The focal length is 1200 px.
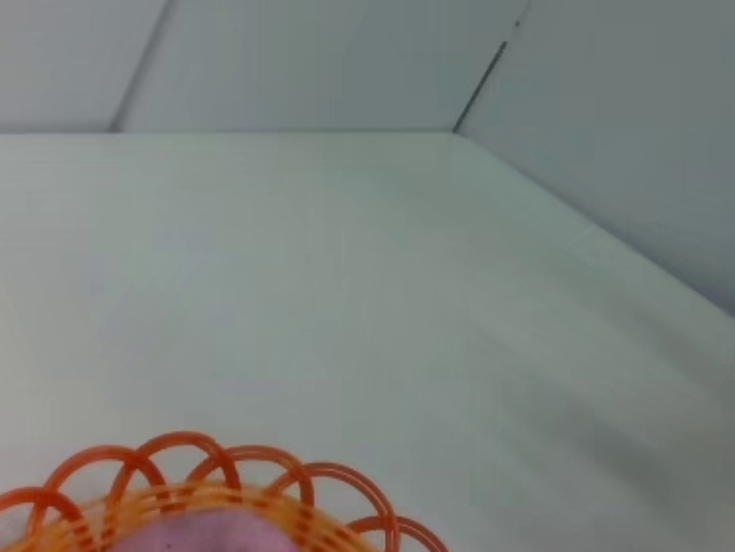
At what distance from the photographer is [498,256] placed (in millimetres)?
726

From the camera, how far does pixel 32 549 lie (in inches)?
11.64

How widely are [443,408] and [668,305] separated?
321 millimetres

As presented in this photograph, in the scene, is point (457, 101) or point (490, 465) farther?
point (457, 101)

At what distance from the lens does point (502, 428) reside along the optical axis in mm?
533

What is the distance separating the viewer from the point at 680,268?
0.858 meters

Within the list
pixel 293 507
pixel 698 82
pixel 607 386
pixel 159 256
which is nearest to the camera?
pixel 293 507

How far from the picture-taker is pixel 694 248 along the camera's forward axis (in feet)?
2.790

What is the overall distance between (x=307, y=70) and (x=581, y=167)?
265 millimetres

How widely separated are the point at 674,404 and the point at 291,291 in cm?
23.1

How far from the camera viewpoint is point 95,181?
21.73 inches

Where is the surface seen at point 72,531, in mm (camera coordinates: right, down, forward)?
(-74, 64, 305)

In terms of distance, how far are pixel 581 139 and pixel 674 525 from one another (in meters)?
0.407

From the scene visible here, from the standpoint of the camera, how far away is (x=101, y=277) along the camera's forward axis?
48.0 centimetres

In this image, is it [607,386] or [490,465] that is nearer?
[490,465]

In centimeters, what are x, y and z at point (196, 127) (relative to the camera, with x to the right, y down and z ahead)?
(-9.4, -8.2, 65.8)

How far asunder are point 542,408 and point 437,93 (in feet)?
1.115

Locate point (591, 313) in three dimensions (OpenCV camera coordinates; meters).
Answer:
(0.131, 0.022, 0.714)

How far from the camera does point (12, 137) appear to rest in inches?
21.67

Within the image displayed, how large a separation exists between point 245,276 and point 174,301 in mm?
56

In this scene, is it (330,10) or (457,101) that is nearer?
(330,10)

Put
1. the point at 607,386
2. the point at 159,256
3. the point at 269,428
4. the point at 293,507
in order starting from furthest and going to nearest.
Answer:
the point at 607,386 → the point at 159,256 → the point at 269,428 → the point at 293,507

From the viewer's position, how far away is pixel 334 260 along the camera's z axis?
604mm
